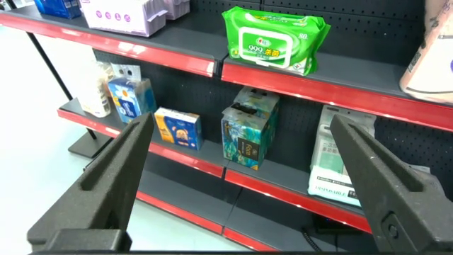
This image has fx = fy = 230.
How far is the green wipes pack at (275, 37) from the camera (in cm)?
46.0
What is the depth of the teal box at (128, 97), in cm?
85.1
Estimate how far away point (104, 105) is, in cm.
91.1
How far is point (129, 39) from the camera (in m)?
0.603
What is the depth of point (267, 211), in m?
1.035
